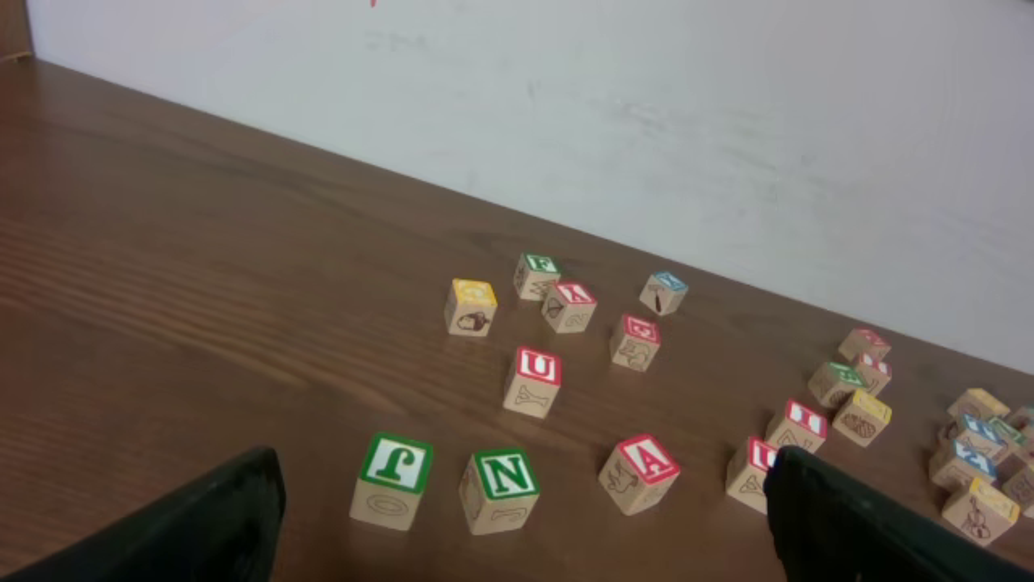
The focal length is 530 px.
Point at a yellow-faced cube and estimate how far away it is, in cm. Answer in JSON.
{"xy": [472, 304], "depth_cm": 38.5}
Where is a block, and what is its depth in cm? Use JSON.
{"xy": [396, 466], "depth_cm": 25.0}
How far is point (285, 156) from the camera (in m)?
0.560
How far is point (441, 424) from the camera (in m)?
0.320
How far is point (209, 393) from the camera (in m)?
0.287
